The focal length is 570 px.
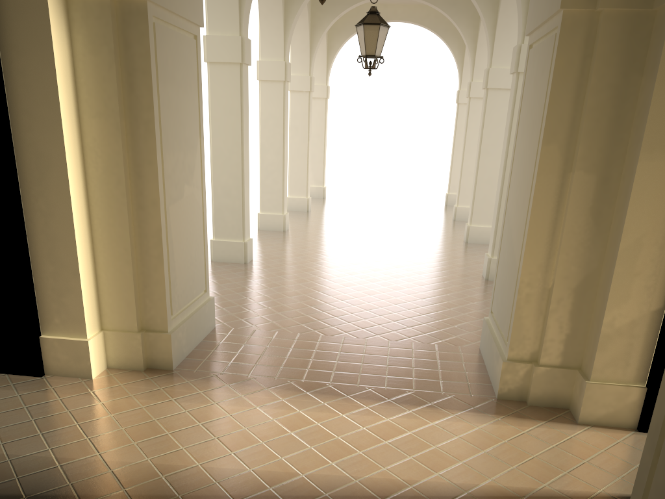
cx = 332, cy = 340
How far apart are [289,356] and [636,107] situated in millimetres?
4251

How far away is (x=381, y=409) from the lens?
561 cm

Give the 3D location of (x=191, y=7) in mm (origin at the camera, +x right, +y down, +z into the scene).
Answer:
(-1489, -3507, 5997)

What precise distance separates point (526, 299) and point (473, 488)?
212cm

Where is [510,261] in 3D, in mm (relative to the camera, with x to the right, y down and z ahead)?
(1893, -836, 6038)

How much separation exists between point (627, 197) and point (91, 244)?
507 cm

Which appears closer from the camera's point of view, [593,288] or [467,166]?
[593,288]

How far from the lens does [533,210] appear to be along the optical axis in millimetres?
5292

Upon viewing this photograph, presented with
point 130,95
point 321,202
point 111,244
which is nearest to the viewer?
point 130,95

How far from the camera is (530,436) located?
522 cm

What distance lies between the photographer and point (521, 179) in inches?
230

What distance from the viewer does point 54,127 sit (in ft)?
16.9

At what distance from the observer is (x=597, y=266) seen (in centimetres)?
530

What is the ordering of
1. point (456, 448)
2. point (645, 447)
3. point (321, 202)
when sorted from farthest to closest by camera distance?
point (321, 202) → point (456, 448) → point (645, 447)

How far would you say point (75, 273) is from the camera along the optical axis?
5.63 m

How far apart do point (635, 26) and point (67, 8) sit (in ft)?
16.0

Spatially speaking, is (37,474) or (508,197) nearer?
(37,474)

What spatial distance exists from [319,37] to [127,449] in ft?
50.6

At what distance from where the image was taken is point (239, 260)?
1117cm

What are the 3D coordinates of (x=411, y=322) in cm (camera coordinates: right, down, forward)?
(113, -25, 818)

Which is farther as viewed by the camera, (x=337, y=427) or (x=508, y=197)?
(x=508, y=197)

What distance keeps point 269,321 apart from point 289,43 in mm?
8800

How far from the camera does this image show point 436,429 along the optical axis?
5.26 m
